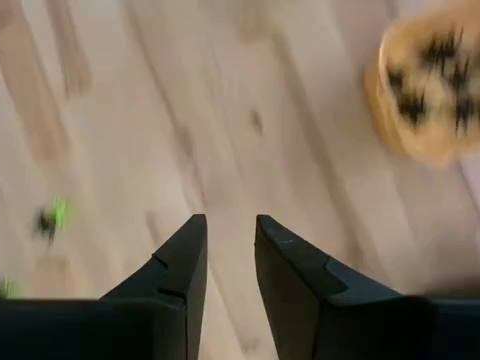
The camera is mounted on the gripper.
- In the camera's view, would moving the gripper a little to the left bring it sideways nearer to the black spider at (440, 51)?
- No
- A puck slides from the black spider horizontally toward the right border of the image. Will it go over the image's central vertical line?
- No
